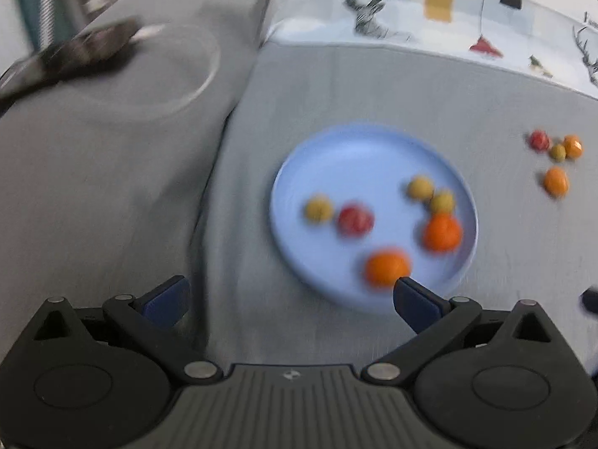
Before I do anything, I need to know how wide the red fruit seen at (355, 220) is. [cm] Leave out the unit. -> 3.2
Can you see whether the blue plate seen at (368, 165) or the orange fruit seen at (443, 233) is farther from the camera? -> blue plate
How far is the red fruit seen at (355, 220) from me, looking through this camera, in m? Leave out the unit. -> 0.264
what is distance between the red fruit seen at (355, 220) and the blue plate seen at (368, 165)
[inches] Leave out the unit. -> 3.2
